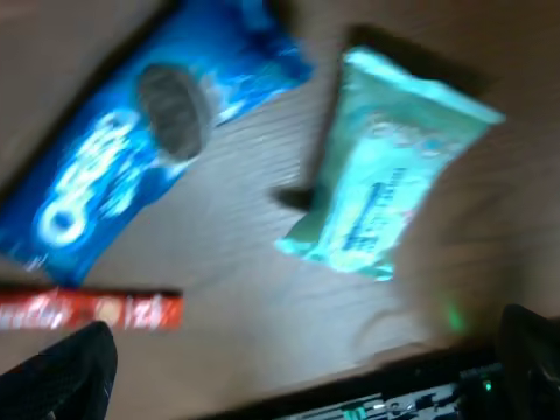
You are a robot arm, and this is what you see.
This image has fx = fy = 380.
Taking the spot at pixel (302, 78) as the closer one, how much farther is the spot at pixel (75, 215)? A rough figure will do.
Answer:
Approx. 3 cm.
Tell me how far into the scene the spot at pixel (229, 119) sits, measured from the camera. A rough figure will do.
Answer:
Approx. 17 cm.
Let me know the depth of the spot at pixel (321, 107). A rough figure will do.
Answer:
Approx. 20 cm.
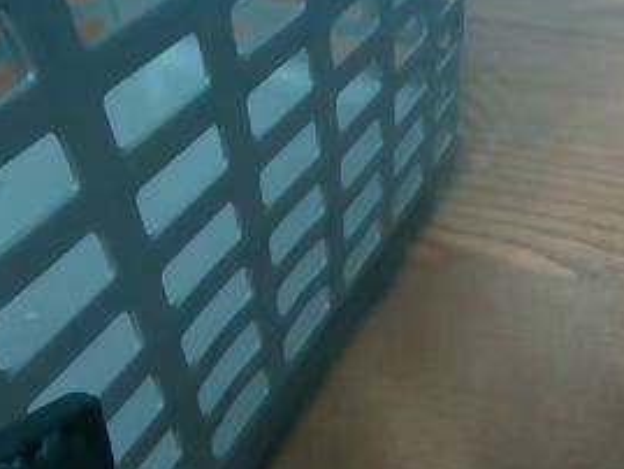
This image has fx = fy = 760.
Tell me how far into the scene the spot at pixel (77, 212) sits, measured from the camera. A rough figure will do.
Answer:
Approx. 15 cm.
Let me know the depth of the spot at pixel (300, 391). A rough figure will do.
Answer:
Approx. 28 cm.
